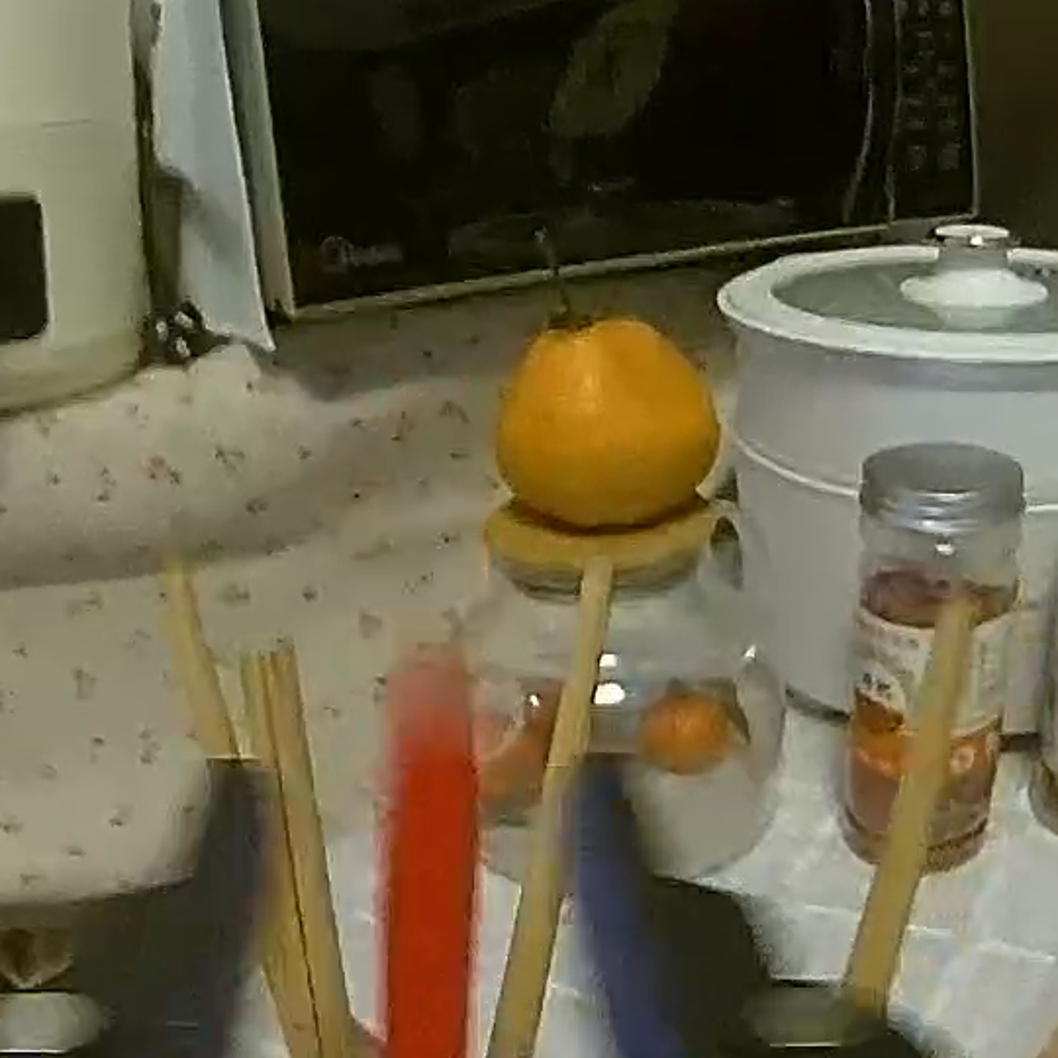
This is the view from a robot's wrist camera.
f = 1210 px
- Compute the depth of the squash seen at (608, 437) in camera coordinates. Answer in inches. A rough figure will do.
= 15
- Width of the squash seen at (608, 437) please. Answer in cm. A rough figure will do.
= 8
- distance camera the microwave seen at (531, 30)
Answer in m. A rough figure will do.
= 0.56
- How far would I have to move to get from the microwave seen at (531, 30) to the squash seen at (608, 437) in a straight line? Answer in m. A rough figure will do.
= 0.27
